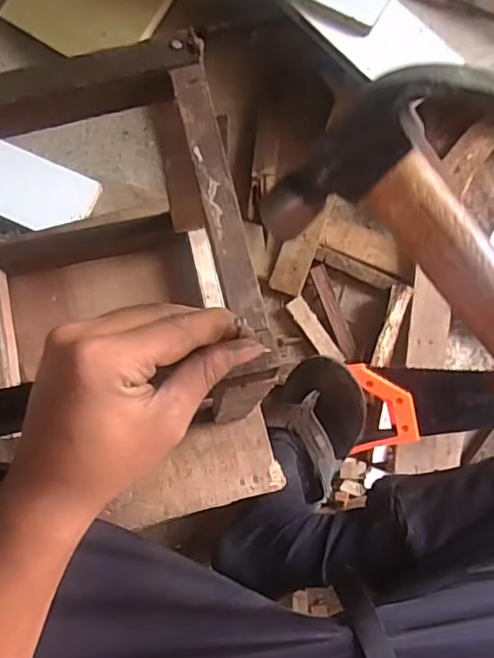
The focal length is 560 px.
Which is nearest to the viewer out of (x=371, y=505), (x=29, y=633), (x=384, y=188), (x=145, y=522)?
(x=384, y=188)

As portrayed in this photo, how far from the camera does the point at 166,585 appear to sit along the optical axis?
414 mm

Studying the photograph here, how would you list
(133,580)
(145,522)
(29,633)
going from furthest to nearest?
(145,522), (133,580), (29,633)

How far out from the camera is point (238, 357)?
0.892 feet

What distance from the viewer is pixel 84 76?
34.3 cm

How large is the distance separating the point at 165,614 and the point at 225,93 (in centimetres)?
70.9

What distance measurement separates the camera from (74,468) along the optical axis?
23.3cm

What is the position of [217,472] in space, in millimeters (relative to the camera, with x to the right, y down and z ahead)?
(-30, 142, 532)

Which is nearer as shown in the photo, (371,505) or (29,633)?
(29,633)

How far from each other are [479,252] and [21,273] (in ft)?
1.522

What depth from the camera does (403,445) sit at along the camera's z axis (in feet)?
2.510

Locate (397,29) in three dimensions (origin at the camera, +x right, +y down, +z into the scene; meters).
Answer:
(0.185, -0.374, 0.776)

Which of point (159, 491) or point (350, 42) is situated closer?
point (159, 491)

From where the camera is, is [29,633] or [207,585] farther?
[207,585]

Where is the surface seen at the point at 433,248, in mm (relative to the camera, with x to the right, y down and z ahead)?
(70, -29, 227)

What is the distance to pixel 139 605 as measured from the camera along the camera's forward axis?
1.315 feet

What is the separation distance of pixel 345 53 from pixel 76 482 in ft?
2.263

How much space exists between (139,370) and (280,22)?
2.323 ft

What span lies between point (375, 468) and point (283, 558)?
9.06 inches

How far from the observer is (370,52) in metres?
0.760

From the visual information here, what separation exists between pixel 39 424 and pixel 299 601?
618 millimetres

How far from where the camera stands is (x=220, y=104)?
85.2 cm

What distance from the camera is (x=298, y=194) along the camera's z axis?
0.767ft
